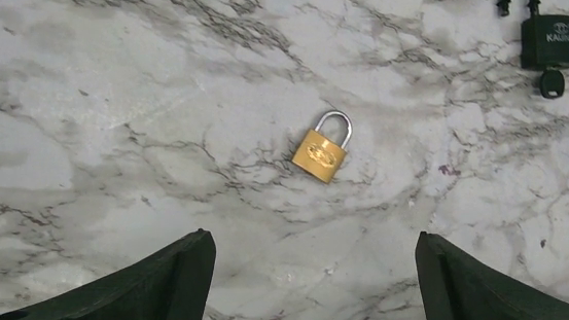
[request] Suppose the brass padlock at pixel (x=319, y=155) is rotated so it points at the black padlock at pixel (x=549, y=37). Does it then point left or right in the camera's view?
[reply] Right.
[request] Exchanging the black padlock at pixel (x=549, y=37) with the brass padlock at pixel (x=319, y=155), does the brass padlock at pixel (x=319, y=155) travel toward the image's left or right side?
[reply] Right.
